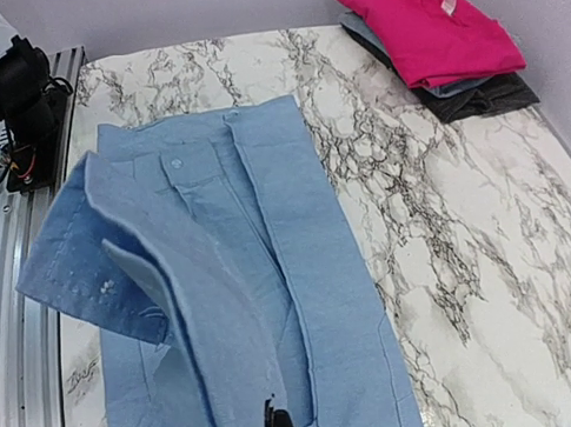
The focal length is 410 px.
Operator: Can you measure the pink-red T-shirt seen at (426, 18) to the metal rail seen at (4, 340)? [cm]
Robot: Best guess: 70.3 centimetres.
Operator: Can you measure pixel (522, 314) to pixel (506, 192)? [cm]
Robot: Best guess: 16.3 centimetres.
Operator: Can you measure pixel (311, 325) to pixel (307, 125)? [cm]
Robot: Best guess: 26.6 centimetres.
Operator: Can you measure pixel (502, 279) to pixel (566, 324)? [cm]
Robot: Best guess: 9.9 centimetres.
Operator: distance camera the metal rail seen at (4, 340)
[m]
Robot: 0.326 metres or so.
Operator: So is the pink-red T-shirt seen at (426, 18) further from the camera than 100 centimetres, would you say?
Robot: No
